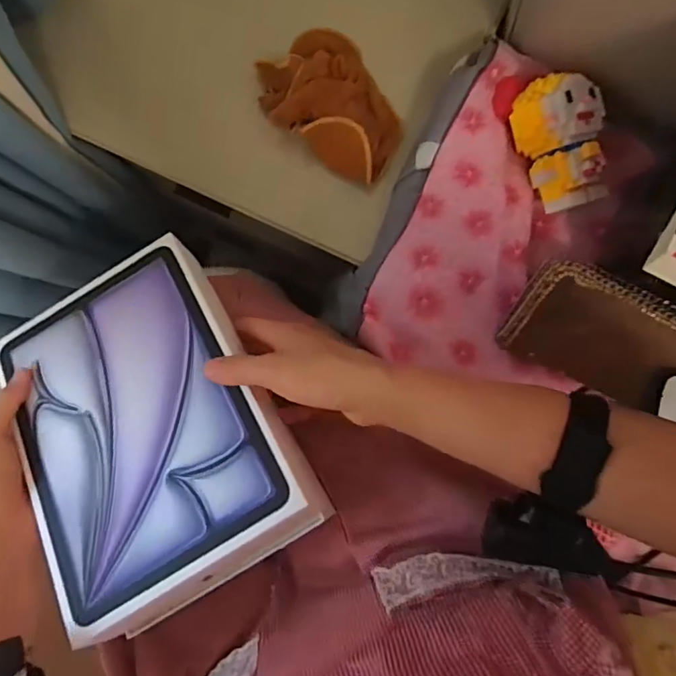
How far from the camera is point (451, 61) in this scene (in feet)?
1.698

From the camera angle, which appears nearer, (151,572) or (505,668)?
(505,668)

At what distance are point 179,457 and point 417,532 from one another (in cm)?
19.3

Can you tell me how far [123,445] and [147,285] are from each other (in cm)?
13.4

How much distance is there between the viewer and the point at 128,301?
1.459 ft

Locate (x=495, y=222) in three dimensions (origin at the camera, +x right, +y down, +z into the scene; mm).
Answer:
(141, -103, 481)

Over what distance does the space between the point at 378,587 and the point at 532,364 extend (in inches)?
9.85

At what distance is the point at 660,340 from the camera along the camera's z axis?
1.447 feet

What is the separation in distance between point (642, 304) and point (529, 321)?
3.47 inches

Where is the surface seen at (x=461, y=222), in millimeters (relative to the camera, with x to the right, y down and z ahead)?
(112, -105, 486)

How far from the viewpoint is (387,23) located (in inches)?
26.17

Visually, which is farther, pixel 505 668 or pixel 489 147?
pixel 489 147

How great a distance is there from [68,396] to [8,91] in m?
0.278

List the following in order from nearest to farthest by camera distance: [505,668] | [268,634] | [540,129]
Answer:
[505,668], [268,634], [540,129]

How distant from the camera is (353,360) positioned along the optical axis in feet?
1.155

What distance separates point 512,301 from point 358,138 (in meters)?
0.211

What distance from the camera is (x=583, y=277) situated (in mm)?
447

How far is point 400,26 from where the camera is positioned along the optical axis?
2.183 ft

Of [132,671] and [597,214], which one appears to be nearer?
[132,671]

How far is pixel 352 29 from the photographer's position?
0.681m

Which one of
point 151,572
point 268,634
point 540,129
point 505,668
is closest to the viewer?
point 505,668

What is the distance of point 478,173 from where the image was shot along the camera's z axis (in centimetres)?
47.6

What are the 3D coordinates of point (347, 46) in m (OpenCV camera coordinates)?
(0.009, -0.286, 0.523)
